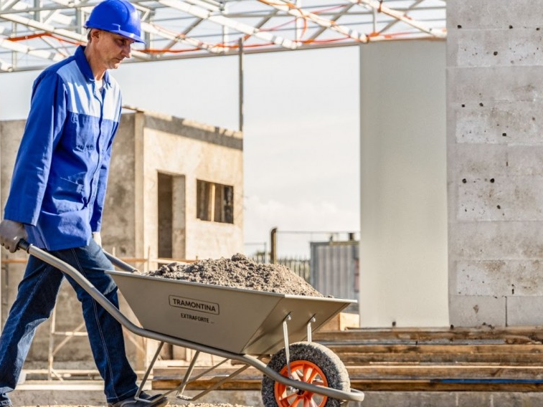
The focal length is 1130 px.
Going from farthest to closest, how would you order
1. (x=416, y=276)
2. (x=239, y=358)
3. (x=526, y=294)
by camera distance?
(x=416, y=276)
(x=526, y=294)
(x=239, y=358)

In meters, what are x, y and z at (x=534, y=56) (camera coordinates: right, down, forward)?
(2.33, -1.31, 10.05)

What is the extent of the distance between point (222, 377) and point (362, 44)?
40.0 feet

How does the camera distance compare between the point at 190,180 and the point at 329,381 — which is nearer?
the point at 329,381

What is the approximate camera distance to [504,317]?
9.90m

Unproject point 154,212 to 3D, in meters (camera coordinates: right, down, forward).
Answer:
(-2.22, 0.17, 21.44)

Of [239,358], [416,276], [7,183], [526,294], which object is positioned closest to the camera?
[239,358]

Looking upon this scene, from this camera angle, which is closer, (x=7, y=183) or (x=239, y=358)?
(x=239, y=358)

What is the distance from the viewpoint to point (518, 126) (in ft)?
32.7

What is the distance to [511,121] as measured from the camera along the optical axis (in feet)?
32.8

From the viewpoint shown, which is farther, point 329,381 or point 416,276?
point 416,276

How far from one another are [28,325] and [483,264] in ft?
18.6

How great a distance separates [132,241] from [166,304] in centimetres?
1640

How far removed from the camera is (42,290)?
5156mm

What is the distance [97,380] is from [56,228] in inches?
352

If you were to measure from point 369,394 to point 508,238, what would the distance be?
2957 mm

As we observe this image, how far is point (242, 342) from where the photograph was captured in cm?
477

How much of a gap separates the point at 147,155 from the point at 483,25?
12264 millimetres

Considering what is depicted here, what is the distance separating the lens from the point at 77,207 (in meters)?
5.13

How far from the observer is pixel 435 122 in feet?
60.0

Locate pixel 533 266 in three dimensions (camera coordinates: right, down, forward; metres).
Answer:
(2.28, 0.55, 9.88)

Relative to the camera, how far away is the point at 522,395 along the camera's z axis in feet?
23.8

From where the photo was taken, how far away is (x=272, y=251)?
25.7 m
